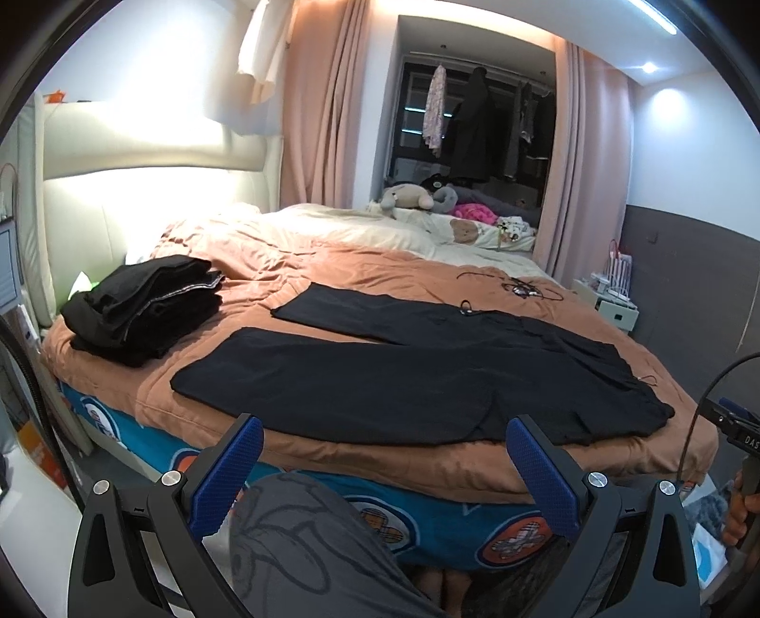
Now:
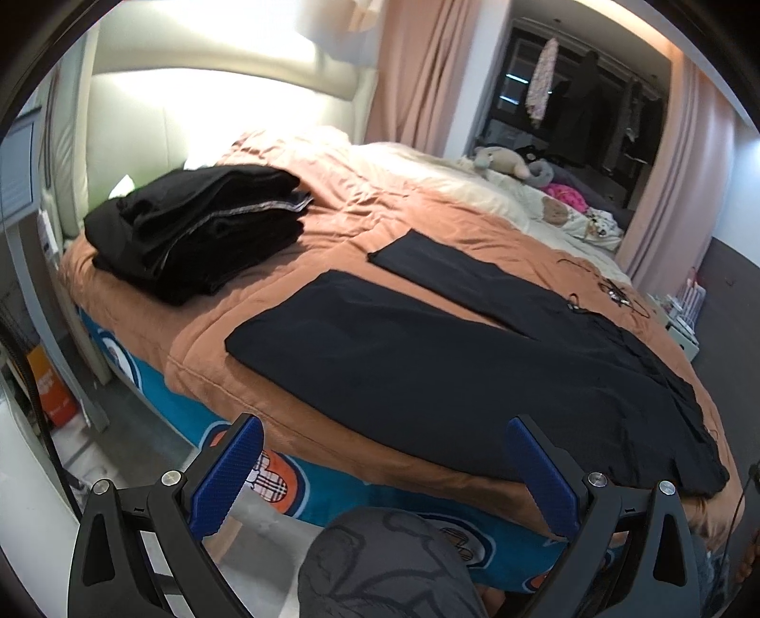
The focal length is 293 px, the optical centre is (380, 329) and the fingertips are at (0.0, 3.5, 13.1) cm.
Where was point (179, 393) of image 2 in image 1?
[147, 425]
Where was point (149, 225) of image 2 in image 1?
[113, 312]
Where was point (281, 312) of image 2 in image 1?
[207, 359]
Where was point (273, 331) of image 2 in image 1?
[201, 372]
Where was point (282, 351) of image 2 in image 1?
[205, 382]
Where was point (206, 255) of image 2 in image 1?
[152, 328]
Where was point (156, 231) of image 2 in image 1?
[117, 315]
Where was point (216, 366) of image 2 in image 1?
[167, 400]
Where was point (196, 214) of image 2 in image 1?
[141, 301]
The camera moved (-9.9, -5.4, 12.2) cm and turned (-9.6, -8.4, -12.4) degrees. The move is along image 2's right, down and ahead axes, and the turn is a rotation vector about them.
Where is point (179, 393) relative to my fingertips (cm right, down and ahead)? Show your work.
Match in image 1: (147, 425)
Lens distortion: large, but it has little effect on this depth
Without the rotation = (147, 425) rotated by (9.6, 8.4, 12.4) degrees = (207, 326)
Parallax in y = 326 - 393 = -67 px
Pixels from centre = 326 - 329 = -3 px
Depth = (focal length * move down - pixels from centre * move ahead) / parallax = (293 * (-5.4) - (-3) * 12.2) / (-67) = (-1582.2 - (-36.6)) / (-67) = -1545.6 / (-67) = 23.1 cm
Right of the camera: about -19.5 cm
Down from the camera: about 6.2 cm
Offset = (right, down, depth) - fingertips = (-19.5, 6.2, 23.1) - (0.0, 3.5, 13.1) = (-19.5, 2.7, 10.0) cm
Between the fingers? no
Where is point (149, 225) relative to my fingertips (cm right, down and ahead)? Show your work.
Match in image 1: (113, 312)
Lens distortion: too large to triangulate
Depth: about 19.2 cm
Right of the camera: about -21.0 cm
Down from the camera: about -9.5 cm
Offset = (right, down, depth) - fingertips = (-21.0, -9.5, 19.2) - (0.0, 3.5, 13.1) = (-21.0, -13.0, 6.1) cm
Between the fingers? no
